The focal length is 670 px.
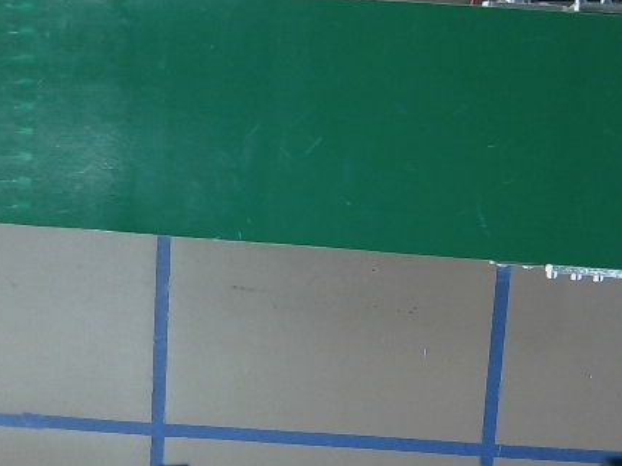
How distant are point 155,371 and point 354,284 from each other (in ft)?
0.53

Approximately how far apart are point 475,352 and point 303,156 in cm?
19.6

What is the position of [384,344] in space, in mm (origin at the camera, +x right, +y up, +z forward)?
(53, -81, 482)

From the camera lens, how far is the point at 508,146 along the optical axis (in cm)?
39.6

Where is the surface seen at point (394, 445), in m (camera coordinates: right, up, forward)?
(0.062, -0.157, 0.491)

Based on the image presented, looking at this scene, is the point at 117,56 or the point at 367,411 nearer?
the point at 117,56

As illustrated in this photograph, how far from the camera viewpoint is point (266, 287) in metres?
0.48

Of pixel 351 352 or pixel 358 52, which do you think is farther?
pixel 351 352

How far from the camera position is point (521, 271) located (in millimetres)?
468

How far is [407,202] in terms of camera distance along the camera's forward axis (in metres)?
0.40

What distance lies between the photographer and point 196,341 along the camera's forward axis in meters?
0.49

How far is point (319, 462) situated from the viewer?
1.632 feet

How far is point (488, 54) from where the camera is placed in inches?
15.34

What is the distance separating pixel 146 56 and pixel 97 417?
27.1 cm

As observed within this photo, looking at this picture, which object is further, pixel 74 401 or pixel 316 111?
pixel 74 401

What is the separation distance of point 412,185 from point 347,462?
223 mm

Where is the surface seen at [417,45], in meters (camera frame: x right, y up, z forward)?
(0.063, 0.111, 0.392)

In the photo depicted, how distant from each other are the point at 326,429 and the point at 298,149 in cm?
21.6

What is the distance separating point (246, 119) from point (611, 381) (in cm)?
31.8

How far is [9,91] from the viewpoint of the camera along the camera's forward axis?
1.358 feet

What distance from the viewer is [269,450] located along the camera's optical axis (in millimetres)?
499
